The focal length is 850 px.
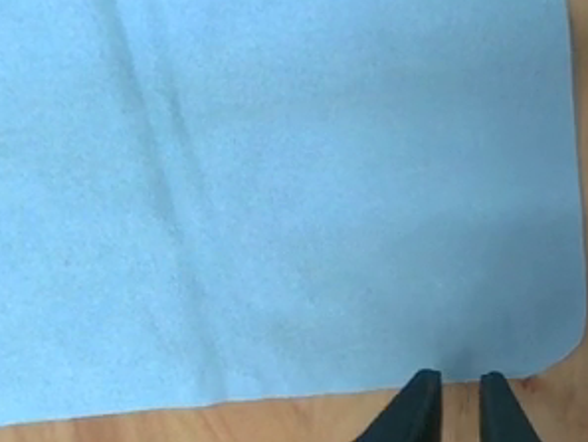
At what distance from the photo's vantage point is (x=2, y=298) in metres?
0.162

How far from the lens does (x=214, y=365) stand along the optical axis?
6.29 inches

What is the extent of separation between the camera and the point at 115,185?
0.150 m

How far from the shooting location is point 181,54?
0.139m

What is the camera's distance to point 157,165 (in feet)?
0.482

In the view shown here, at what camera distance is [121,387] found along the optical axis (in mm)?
165

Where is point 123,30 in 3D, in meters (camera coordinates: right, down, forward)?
(-0.024, -0.028, 0.140)

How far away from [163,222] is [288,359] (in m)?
0.032

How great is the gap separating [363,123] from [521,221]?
0.031 meters

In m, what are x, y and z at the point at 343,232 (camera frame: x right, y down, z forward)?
(0.009, 0.002, 0.146)

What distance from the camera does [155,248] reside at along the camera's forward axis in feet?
0.502

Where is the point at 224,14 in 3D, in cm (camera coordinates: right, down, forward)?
(-0.9, -3.1, 13.6)

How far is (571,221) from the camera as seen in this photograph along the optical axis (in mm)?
137

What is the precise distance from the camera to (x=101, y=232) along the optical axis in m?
0.154

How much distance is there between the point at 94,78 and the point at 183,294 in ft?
0.126

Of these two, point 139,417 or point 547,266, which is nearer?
point 547,266

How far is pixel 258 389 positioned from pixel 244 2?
0.068 metres

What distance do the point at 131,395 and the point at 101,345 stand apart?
1.1cm
